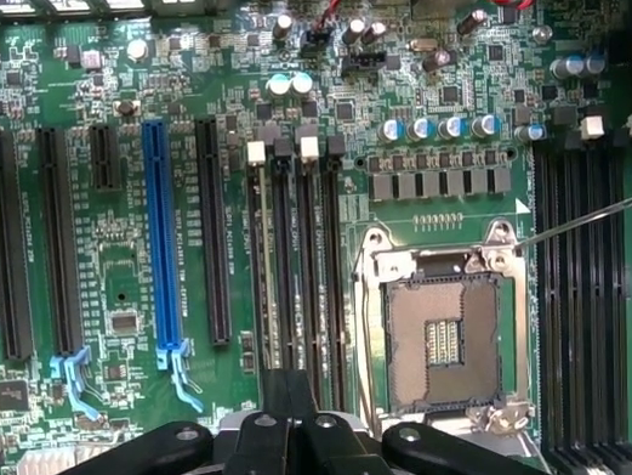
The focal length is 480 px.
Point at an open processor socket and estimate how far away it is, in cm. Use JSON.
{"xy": [449, 332], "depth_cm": 20.5}
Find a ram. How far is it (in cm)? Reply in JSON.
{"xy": [265, 277], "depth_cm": 20.0}
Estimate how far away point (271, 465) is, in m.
0.082
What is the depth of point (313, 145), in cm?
17.9
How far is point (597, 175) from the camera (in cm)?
20.2
